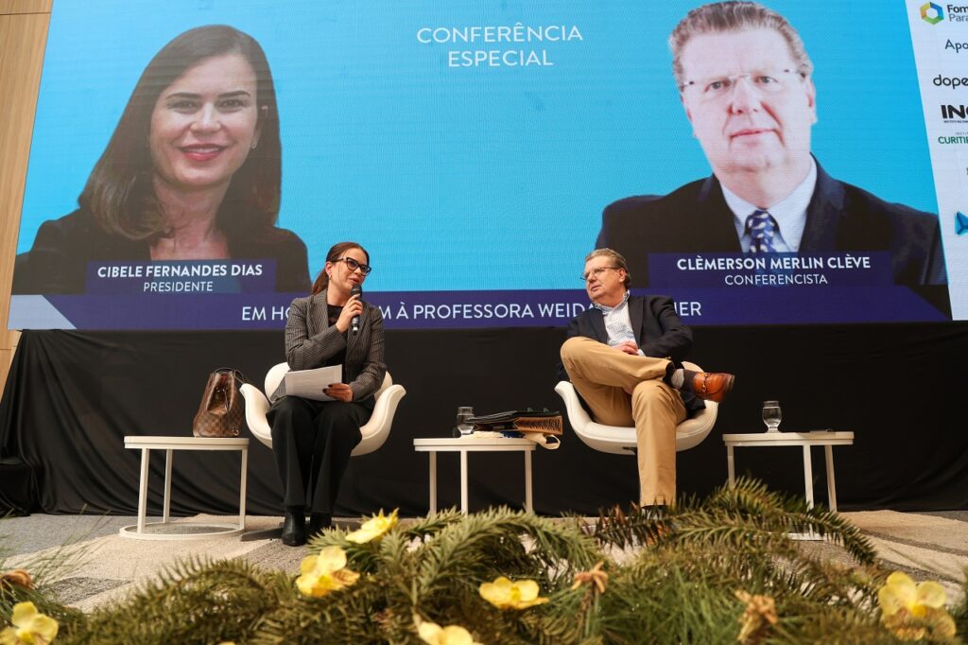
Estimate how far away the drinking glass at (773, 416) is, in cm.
351.6
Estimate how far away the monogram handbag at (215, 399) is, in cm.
368.9
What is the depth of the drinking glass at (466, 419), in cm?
351.6
